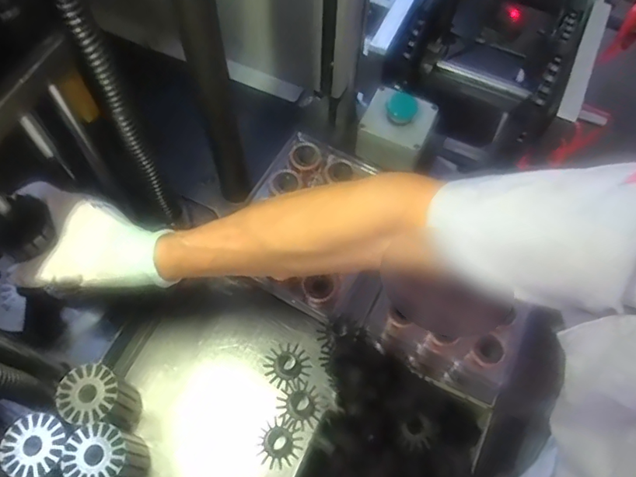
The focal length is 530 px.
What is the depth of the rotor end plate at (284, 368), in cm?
56.0
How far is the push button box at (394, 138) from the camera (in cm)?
65.2
